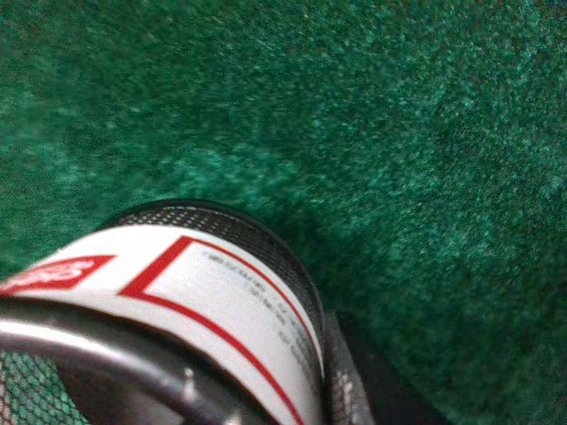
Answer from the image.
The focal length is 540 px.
distance from camera to the spot at 462,361 in mm? A rough figure will do. Number only. -> 258
what depth is the spot at 376,227 at
Answer in mm. A rough figure will do. Number only. -> 237
Say which is nearer to the lens: the spot at 485,379 or the spot at 310,81. -> spot at 310,81
Is the gap between the camera and the spot at 476,178 smaller than 100 mm? -> No
From the camera's point of view, is the spot at 491,226 more than 110 mm away? -> Yes
